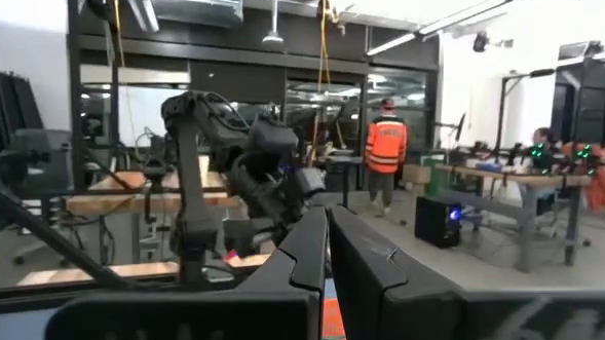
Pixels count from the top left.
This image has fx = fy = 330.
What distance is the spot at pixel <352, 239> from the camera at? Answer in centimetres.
8.0 cm
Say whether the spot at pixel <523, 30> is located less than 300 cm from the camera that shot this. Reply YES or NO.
NO
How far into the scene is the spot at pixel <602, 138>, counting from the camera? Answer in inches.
160.0 in
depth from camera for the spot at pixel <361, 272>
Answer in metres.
0.071 m
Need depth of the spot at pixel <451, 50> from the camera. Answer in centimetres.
449.5 cm
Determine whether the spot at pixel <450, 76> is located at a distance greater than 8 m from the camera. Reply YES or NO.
NO
